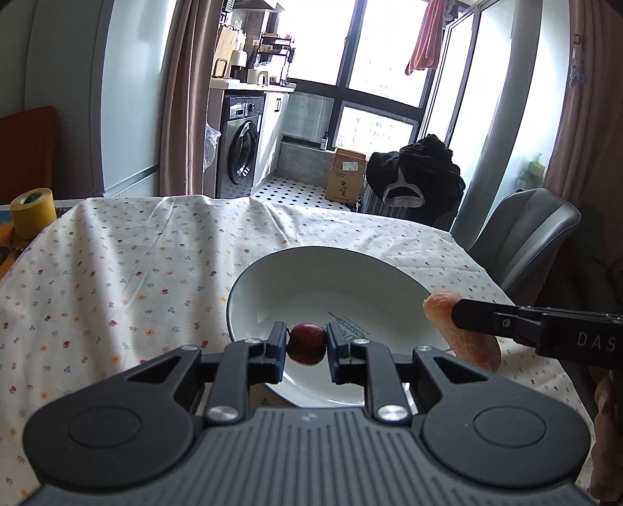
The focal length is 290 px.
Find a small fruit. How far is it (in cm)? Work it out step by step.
Pixel: (307, 344)
Edge pixels: (303, 364), (311, 323)
Size in the image = sqrt((311 - 303)**2 + (364 - 323)**2) = 42 px
Real size ~ 1.9 cm
Distance = focal length * real size / size in the image = 290 * 1.9 / 42 = 13.1 cm
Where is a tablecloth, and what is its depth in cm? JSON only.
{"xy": [117, 273], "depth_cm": 26.4}
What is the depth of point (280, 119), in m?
2.353
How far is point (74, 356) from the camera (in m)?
0.172
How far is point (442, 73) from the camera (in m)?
1.897
